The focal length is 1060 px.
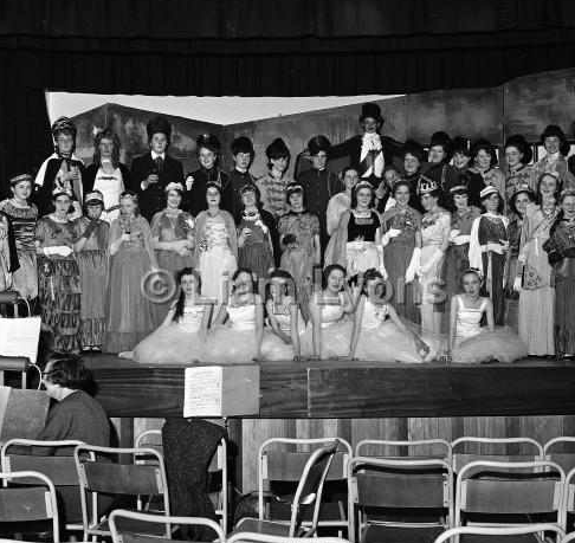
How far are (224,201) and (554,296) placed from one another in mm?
2670

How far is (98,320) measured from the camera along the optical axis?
7.70 m

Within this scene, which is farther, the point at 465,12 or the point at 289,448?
the point at 465,12

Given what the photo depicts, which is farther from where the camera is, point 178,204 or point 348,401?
point 178,204

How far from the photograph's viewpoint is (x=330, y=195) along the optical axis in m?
8.70

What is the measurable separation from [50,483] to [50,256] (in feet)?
14.3

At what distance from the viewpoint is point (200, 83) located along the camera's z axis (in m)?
9.10

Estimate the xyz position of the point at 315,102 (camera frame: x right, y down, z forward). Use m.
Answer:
(0.25, -1.52, 9.58)

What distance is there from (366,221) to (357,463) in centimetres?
434

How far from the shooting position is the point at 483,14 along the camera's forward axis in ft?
25.0

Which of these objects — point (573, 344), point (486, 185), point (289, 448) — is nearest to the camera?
point (289, 448)

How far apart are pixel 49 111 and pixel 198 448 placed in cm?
585

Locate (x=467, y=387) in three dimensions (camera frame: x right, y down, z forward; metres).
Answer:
(1.04, 0.67, 6.09)

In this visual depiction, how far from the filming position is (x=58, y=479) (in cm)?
399

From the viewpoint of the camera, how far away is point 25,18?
307 inches

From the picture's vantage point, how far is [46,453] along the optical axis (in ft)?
14.4

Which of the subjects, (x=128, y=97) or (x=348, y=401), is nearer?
(x=348, y=401)

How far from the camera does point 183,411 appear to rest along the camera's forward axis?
19.4 feet

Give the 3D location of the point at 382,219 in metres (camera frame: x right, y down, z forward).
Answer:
(0.73, -0.40, 8.15)

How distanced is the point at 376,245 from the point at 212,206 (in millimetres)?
1278

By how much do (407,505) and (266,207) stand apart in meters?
5.48

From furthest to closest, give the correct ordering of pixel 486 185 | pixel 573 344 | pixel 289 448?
pixel 486 185 > pixel 573 344 > pixel 289 448

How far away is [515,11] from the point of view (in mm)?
7602
